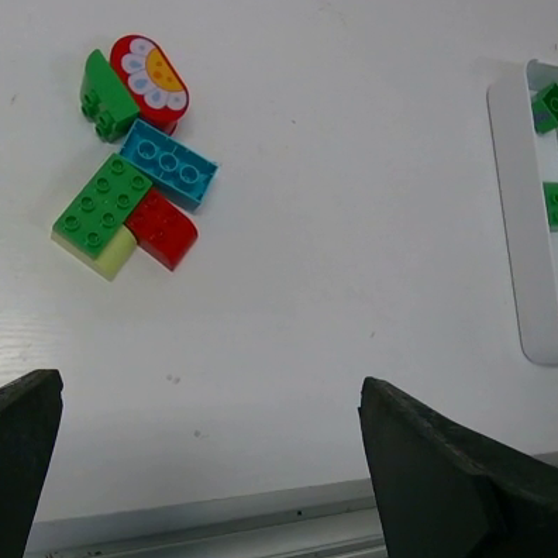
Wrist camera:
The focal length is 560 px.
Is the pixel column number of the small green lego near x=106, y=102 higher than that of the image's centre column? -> no
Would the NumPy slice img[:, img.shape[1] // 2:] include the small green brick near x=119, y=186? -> no
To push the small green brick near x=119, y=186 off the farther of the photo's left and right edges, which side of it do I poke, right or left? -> left
